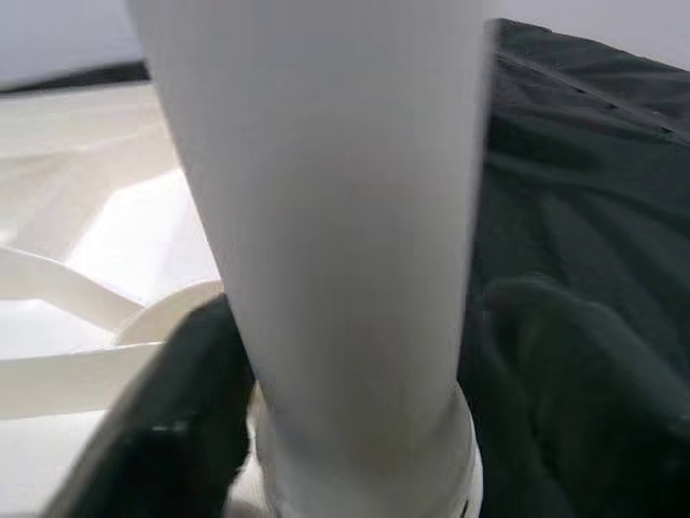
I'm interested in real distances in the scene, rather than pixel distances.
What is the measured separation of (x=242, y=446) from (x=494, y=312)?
5.5cm

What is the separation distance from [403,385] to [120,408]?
1.59 inches

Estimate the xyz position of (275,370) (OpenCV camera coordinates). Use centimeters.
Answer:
(-1.1, 1.8, 6.5)

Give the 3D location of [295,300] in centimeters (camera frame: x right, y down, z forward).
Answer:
(-0.6, 0.6, 5.7)

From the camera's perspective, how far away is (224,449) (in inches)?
2.46

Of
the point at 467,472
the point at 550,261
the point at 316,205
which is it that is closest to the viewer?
the point at 316,205

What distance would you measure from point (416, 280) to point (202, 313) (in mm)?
40

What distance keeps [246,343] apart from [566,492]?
0.054 meters

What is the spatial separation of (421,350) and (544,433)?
0.091 ft

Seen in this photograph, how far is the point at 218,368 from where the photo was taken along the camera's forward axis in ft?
0.219

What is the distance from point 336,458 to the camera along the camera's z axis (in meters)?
0.071

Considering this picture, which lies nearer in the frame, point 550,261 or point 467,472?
point 467,472

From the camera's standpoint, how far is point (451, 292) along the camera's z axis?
6.3cm

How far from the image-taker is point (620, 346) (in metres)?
0.065

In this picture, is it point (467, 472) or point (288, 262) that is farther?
point (467, 472)

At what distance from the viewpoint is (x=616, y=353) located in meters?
0.064

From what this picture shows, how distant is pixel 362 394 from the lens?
6.2cm

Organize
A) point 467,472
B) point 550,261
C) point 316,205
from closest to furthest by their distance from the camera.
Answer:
1. point 316,205
2. point 467,472
3. point 550,261

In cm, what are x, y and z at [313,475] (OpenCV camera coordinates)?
(-0.6, 3.9, 7.5)

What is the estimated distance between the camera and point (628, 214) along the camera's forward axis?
0.246 meters

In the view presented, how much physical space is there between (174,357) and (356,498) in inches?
1.55

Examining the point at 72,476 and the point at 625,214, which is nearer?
the point at 72,476

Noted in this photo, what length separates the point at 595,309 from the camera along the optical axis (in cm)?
7.3
